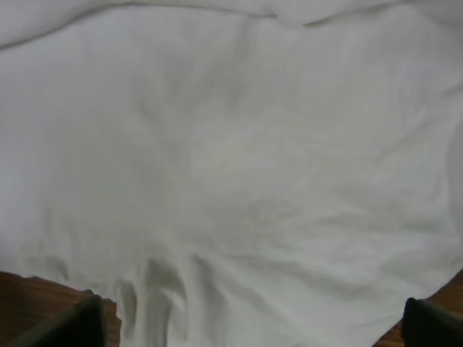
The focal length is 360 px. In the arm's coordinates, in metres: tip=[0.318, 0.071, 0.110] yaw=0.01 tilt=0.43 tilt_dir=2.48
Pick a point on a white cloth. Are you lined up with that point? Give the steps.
White cloth: at (239, 169)
Going straight down, the gripper lands at: (331, 213)
Error right in the picture ~ -0.059 m
Error up in the picture ~ 0.022 m
Picture right, in the arm's axes = (cos(yaw), sin(yaw)) = (cos(0.01), sin(0.01)) = (1.000, 0.010)
Picture up, in the arm's axes = (-sin(yaw), cos(yaw)) = (-0.010, 1.000)
Move = error right * picture right + error up * picture up = -0.059 * (1.000, 0.010) + 0.022 * (-0.010, 1.000) = (-0.059, 0.021) m
New position = tip + move = (0.318, 0.071) + (-0.059, 0.021) = (0.259, 0.092) m
Distance to move = sqrt((-0.059)**2 + 0.021**2) = 0.063 m
Lined up (within 0.02 m)? 0.063 >= 0.02, so no
